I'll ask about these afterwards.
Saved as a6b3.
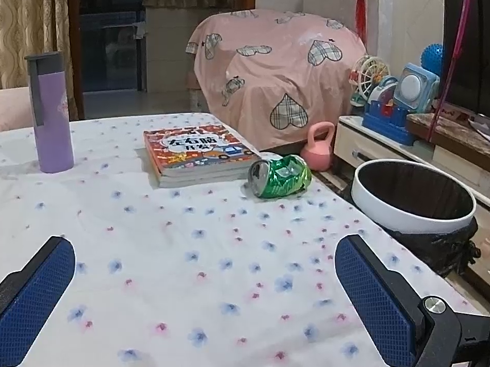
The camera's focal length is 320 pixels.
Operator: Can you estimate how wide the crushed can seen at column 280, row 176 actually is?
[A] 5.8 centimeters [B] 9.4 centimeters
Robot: B
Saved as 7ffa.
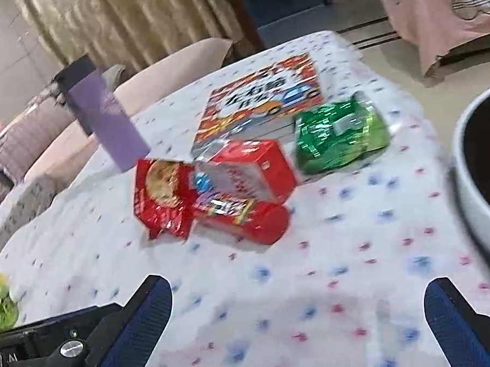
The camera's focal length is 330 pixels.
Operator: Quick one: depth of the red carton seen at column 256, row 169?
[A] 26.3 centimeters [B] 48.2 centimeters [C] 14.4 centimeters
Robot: A
